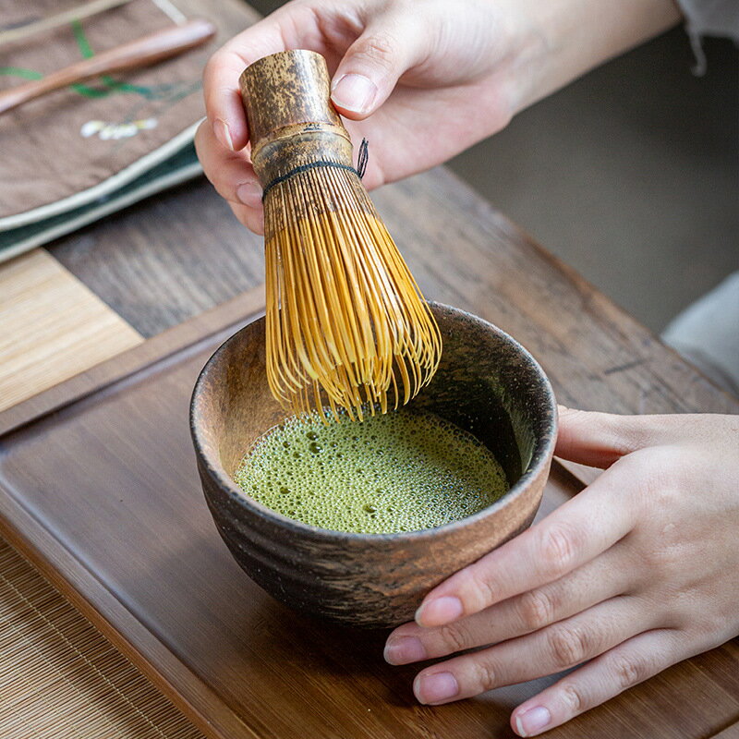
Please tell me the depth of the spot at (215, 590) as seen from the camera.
The depth of the spot at (215, 590) is 47.9 cm.
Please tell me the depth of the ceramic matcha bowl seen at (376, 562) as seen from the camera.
The depth of the ceramic matcha bowl seen at (376, 562) is 40.7 cm.
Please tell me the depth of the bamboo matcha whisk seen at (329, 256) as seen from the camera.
The depth of the bamboo matcha whisk seen at (329, 256) is 43.9 cm.
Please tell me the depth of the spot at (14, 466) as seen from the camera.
The depth of the spot at (14, 466) is 52.3 cm.
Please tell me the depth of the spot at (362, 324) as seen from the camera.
The depth of the spot at (362, 324) is 44.3 cm.
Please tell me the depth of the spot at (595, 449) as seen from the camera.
The depth of the spot at (595, 449) is 49.8 cm.
